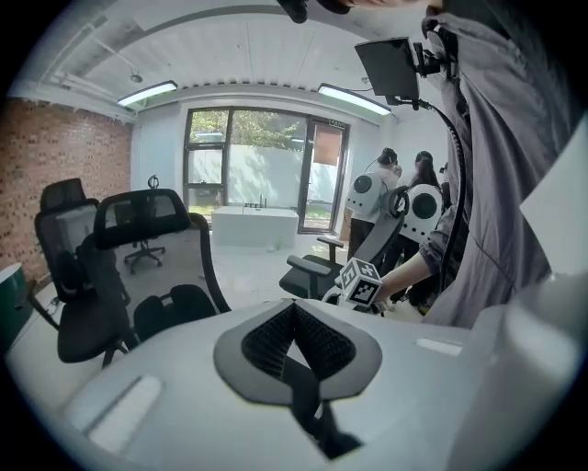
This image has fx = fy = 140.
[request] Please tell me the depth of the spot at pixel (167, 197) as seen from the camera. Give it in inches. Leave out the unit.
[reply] 15.8
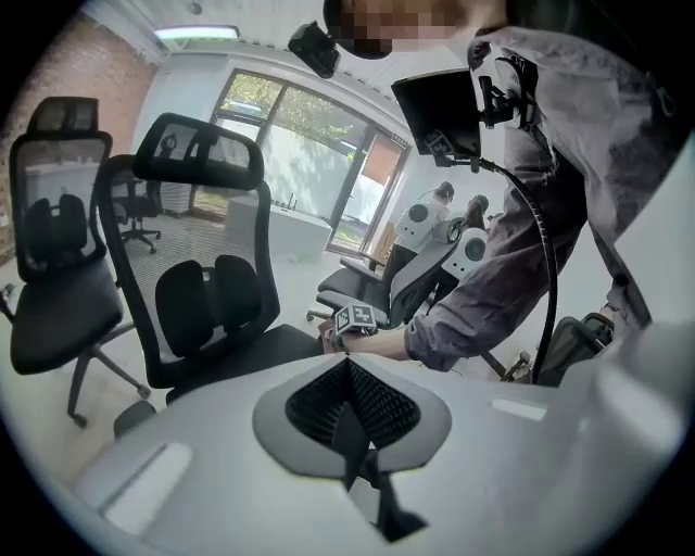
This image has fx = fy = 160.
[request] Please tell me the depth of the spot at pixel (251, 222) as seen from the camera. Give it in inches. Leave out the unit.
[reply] 19.4
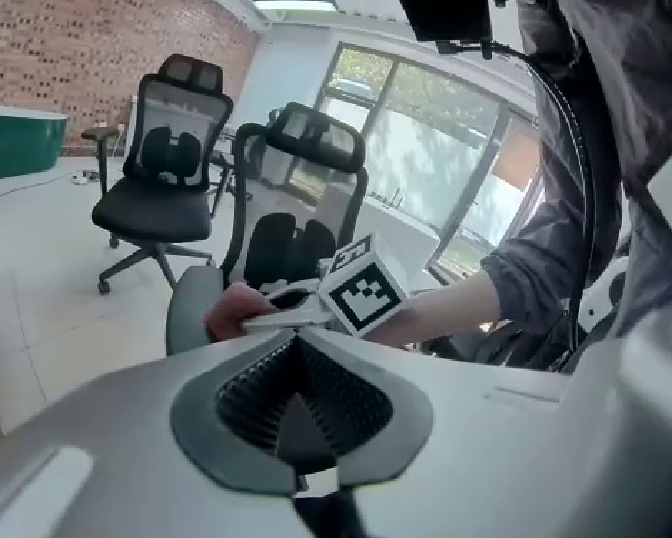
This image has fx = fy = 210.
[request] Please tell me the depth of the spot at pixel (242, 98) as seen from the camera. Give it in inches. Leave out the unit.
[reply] 109.1
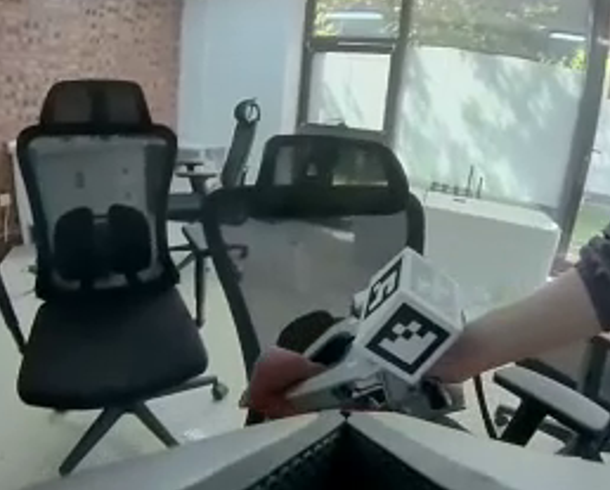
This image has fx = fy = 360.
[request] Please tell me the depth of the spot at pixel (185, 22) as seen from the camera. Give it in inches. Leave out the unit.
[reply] 137.1
